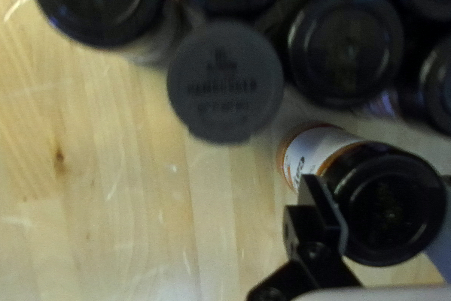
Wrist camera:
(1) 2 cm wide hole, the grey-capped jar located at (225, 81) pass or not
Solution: No.
